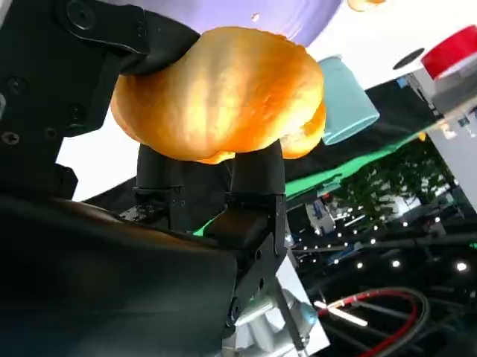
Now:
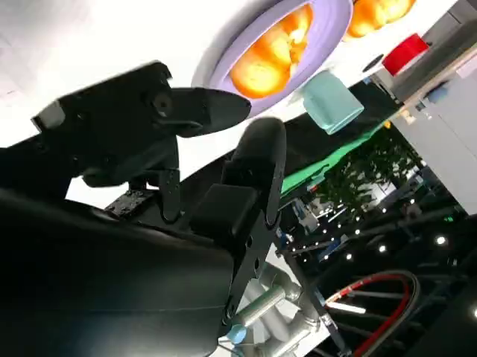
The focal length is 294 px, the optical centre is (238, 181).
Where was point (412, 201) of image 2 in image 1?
[437, 219]
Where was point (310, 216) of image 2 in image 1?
[327, 216]
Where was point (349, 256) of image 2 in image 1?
[360, 265]
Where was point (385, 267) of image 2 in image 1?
[396, 283]
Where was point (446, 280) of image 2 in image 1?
[460, 310]
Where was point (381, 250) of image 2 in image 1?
[394, 265]
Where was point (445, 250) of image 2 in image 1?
[464, 278]
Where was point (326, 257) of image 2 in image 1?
[336, 262]
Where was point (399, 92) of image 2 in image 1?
[441, 102]
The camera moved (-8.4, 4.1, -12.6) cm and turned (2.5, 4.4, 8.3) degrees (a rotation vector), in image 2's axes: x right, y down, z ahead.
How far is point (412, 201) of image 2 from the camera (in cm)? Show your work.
Match in image 1: (437, 219)
Lens distortion: small
With the camera's turn undone = (437, 219) rotated by (-2.5, -4.4, -8.3) degrees = (411, 204)
Disparity in y = 204 - 201 = 3 px, too small to triangulate
Depth ≈ 458.3 cm
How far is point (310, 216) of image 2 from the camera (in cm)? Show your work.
Match in image 1: (327, 216)
Lens distortion: small
With the camera's turn undone = (327, 216) rotated by (-2.5, -4.4, -8.3) degrees = (308, 217)
Disparity in x = 308 - 310 = -2 px, too small to triangulate
Depth ≈ 468.4 cm
